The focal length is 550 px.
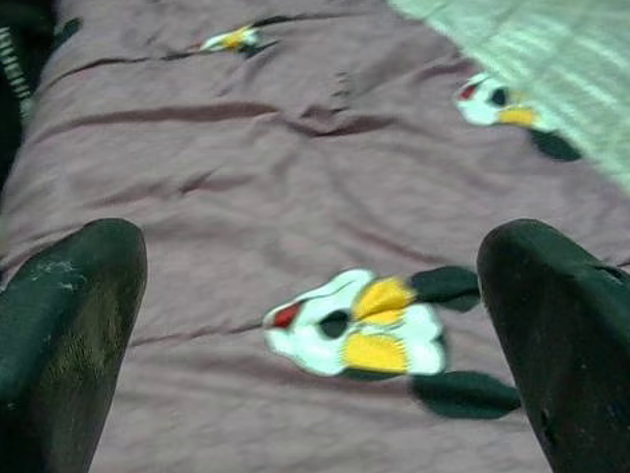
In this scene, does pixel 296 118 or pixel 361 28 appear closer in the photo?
pixel 296 118

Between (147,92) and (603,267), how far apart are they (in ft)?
1.71

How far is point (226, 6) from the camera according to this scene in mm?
712

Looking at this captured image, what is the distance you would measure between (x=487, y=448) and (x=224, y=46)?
1.689 ft

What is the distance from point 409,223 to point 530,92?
30.0 cm

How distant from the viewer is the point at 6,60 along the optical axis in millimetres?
865

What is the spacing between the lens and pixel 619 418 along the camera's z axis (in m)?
0.07

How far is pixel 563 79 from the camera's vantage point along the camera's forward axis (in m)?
0.61

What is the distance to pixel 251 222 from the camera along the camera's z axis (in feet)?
1.21

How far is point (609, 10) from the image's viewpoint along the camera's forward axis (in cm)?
78.4

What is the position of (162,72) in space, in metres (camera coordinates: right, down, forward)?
(-0.166, -0.177, 0.570)

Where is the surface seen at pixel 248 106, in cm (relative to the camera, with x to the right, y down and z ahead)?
(-6.2, -12.1, 49.7)

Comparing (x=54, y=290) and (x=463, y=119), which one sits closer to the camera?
(x=54, y=290)

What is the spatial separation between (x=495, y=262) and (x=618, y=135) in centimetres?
50.4

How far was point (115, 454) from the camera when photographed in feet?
0.80

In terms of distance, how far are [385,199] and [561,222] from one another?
118mm

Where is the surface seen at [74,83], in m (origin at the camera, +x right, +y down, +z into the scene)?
(-0.261, -0.165, 0.563)

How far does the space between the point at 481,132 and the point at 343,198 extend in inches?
6.20

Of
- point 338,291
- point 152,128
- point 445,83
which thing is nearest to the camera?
point 338,291

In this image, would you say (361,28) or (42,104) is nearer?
(42,104)

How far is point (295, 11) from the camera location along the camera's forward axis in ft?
2.26

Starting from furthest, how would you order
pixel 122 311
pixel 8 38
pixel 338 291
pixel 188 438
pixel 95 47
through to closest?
1. pixel 8 38
2. pixel 95 47
3. pixel 338 291
4. pixel 188 438
5. pixel 122 311

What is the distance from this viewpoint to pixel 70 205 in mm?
393
